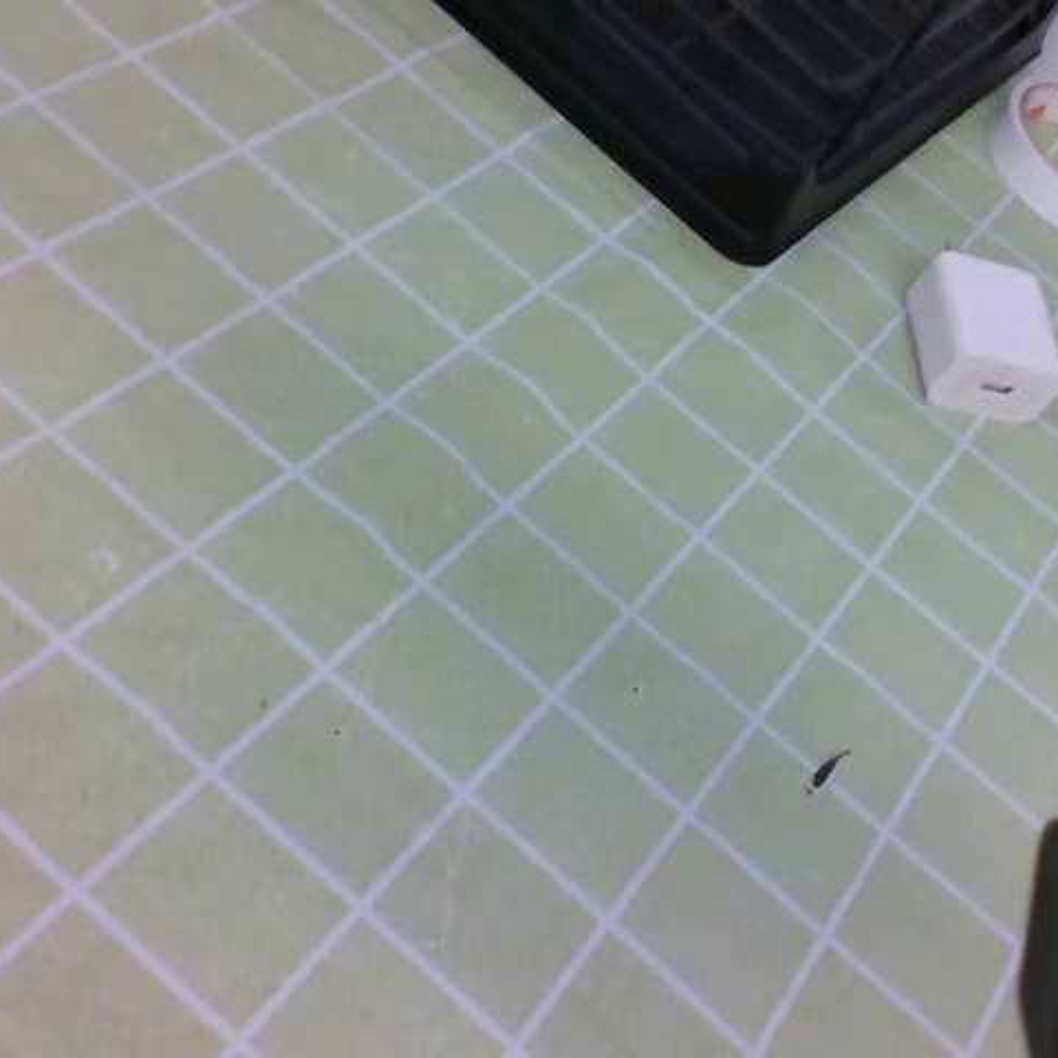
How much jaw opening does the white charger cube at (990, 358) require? 2.0 in
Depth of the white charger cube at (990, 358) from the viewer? 18.8 in
